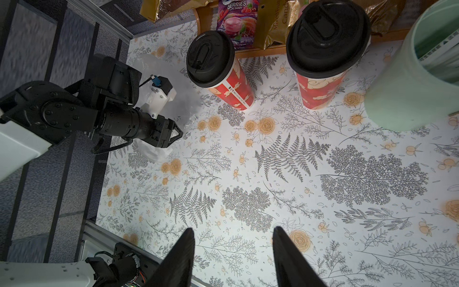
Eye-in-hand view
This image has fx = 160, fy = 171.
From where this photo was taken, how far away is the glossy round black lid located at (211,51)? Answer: It's about 9.9 inches away.
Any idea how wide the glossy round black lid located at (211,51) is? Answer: Roughly 3.2 inches.
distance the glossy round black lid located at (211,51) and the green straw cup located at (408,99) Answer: Somewhere around 10.8 inches.
